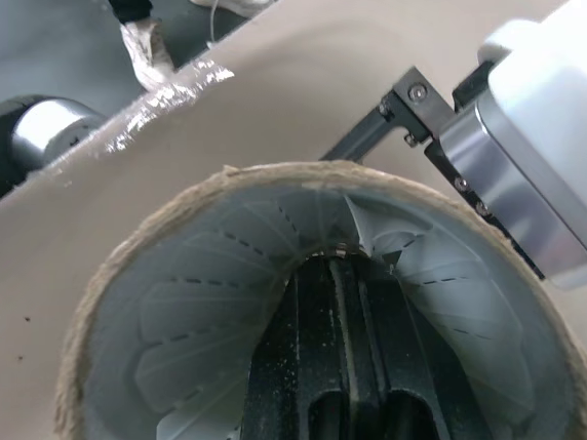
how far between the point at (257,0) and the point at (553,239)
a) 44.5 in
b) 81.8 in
a) 44.5 in
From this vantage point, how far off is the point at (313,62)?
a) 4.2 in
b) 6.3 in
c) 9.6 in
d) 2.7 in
c) 9.6 in
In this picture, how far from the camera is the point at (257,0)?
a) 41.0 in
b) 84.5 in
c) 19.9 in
a) 41.0 in
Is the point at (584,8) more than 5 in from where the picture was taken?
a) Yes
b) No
b) No
